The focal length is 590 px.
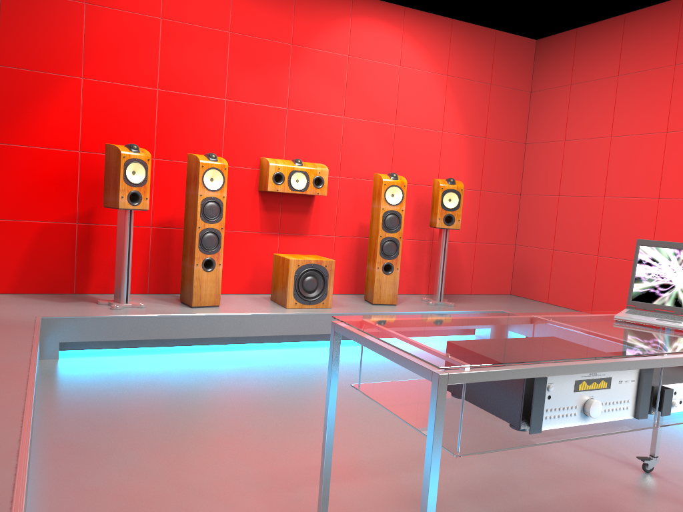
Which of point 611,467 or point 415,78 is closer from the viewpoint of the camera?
point 611,467

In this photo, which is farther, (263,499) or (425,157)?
(425,157)

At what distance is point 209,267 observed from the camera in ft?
13.3

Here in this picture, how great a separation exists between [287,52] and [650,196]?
3.05 metres

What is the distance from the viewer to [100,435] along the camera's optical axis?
2.44 m

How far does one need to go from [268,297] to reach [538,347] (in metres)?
3.30

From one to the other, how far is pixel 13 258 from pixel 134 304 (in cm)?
92

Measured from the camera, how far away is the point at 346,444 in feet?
8.33

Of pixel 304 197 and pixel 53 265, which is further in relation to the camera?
pixel 304 197

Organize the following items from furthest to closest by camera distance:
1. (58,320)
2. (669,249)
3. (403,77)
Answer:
(403,77), (58,320), (669,249)

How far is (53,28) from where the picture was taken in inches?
155

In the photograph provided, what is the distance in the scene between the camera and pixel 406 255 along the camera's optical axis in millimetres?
5355

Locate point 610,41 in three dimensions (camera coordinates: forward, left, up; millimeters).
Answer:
(4962, -2258, 1804)

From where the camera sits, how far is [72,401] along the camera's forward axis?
9.20 feet

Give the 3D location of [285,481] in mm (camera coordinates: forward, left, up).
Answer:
(2166, 204, -824)

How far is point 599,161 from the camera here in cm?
503

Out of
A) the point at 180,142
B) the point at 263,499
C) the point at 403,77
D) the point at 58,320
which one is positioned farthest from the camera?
the point at 403,77

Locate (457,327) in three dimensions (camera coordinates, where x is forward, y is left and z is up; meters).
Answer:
(1.72, -0.34, -0.21)

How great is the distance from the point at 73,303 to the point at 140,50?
1.83 metres

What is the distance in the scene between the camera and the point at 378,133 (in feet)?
16.7

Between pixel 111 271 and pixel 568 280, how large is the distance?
3833 mm

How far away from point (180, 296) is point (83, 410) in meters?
1.53

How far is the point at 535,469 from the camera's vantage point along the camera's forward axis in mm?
2433
